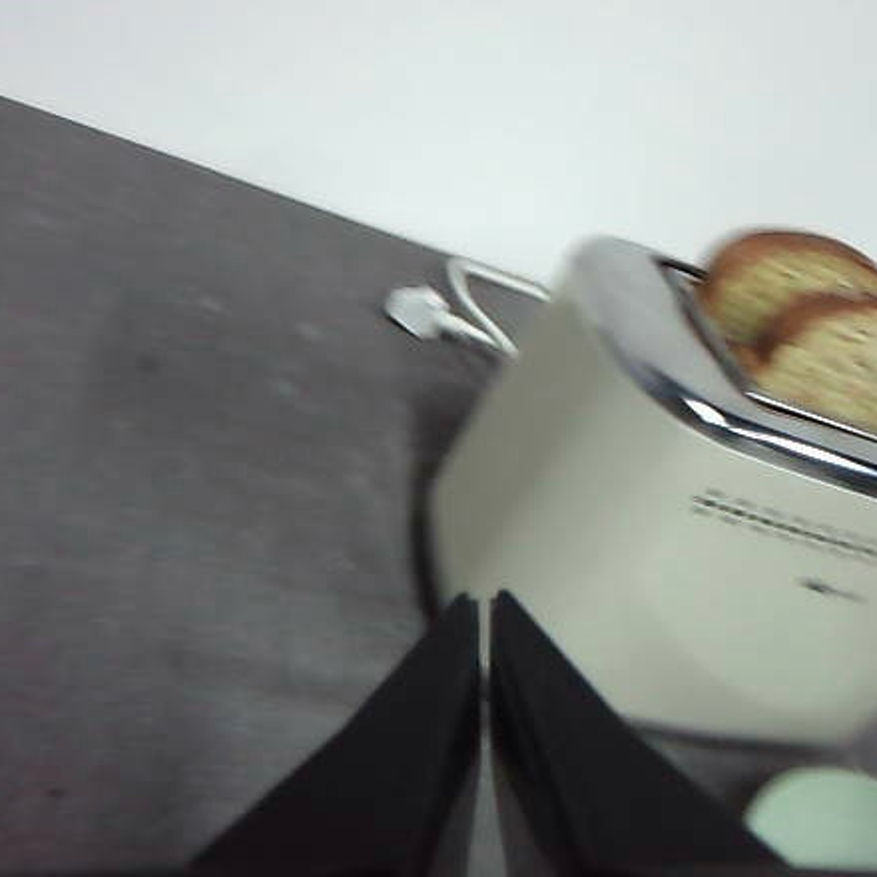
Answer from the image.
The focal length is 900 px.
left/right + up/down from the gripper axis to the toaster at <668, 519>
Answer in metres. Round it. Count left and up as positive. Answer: [-0.07, -0.09]
